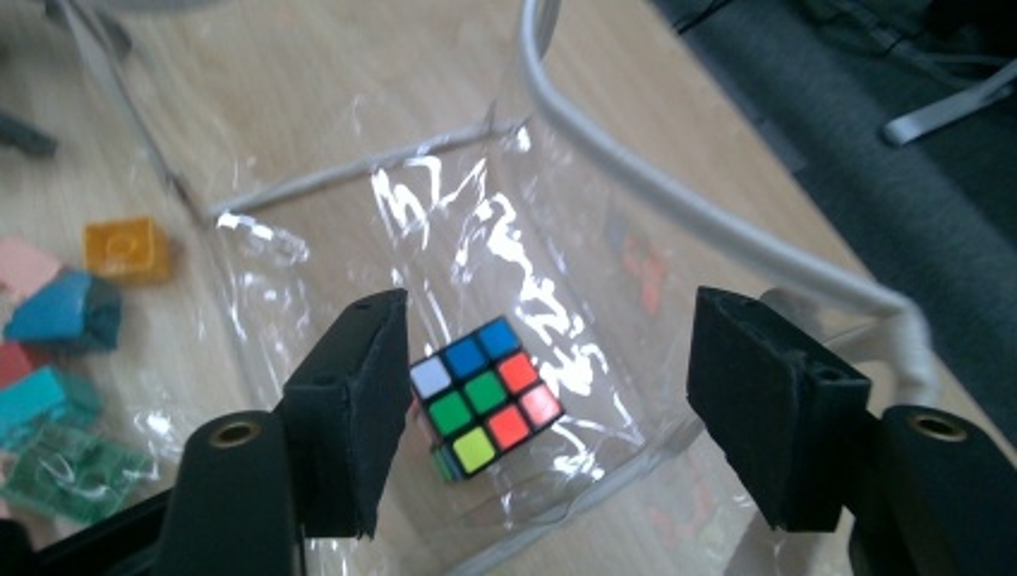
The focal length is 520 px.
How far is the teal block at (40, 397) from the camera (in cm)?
23.5
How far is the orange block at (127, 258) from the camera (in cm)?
27.7
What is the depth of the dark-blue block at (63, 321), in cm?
24.4
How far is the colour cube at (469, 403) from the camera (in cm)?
23.4
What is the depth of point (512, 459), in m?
0.283
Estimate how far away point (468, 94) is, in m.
0.374
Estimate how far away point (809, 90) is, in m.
1.370
